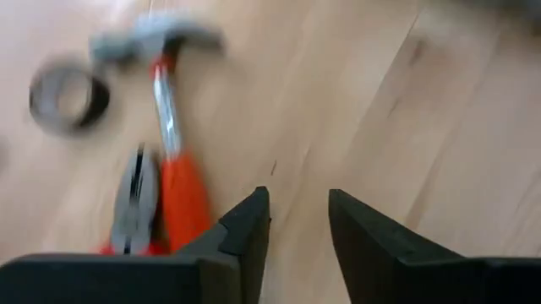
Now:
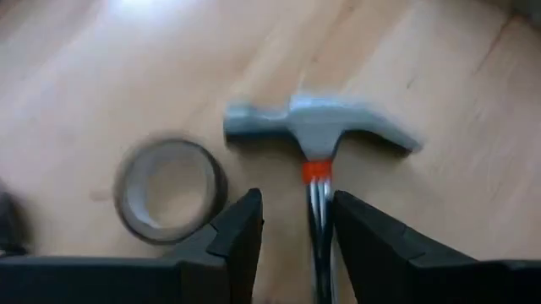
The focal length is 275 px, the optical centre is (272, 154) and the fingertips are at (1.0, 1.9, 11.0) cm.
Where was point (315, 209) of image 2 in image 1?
[158, 100]
